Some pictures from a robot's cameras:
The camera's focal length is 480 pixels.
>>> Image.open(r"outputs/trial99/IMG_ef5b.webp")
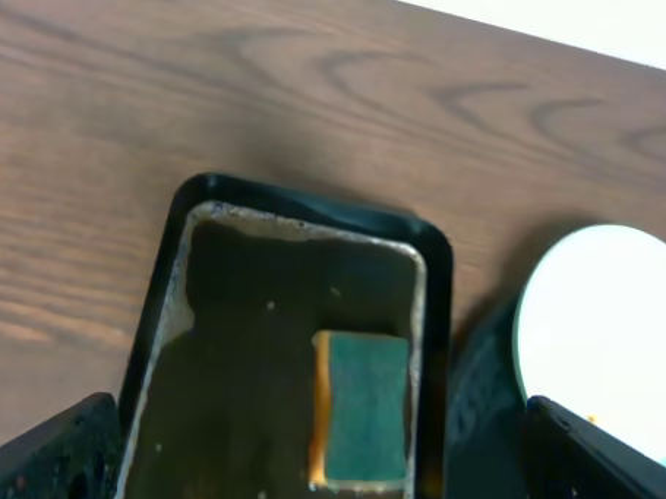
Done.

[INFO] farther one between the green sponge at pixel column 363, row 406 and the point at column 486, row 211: The point at column 486, row 211.
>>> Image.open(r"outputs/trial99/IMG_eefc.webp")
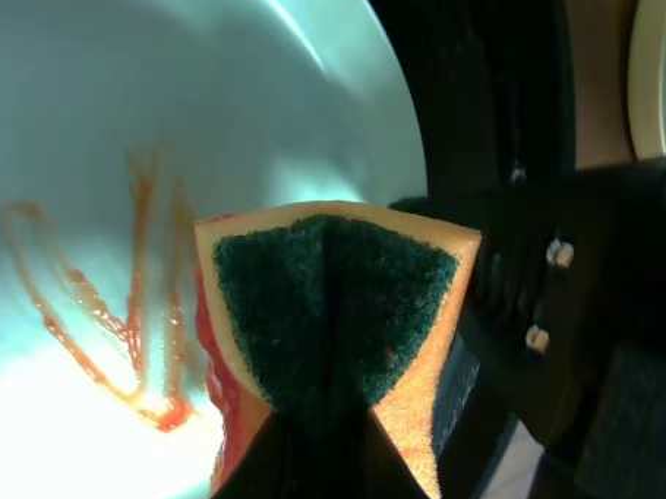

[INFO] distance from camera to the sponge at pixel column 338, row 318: 3.2 inches.
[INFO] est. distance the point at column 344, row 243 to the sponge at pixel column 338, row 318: 0.5 inches.
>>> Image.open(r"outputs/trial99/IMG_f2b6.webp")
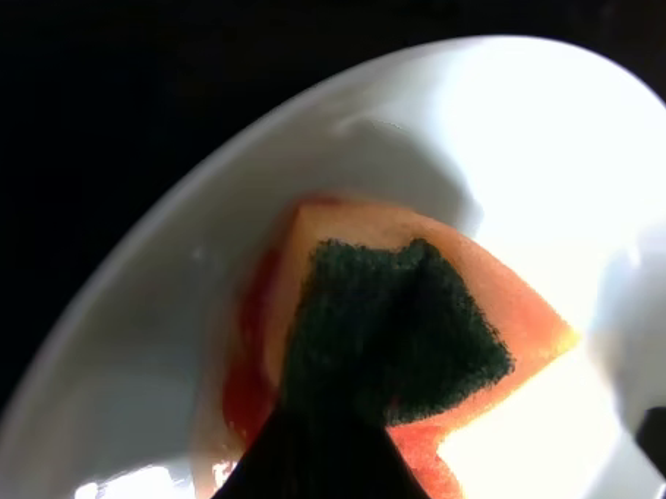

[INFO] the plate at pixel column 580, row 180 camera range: 5.0 inches.
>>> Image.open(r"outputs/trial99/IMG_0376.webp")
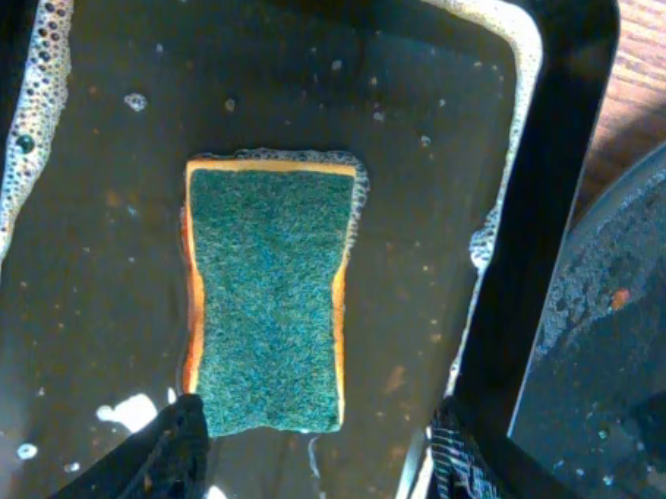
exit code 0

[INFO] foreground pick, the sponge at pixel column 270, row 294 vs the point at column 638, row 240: The sponge at pixel column 270, row 294.
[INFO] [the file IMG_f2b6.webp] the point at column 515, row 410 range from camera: 5.6 inches.
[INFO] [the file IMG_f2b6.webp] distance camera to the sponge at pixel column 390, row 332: 3.6 inches.
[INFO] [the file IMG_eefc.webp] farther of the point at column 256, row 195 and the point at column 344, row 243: The point at column 256, row 195.
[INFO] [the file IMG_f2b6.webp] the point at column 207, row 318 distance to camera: 3.8 inches.
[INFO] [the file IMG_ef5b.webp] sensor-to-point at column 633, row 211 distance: 17.1 inches.
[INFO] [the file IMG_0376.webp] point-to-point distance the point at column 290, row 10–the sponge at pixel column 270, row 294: 3.9 inches.
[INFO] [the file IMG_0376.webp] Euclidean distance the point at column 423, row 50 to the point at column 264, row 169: 3.1 inches.
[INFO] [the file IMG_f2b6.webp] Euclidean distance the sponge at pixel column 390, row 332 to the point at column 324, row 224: 1.0 inches.
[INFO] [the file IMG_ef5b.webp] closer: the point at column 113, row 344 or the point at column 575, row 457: The point at column 575, row 457.
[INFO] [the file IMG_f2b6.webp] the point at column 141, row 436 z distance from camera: 3.7 inches.
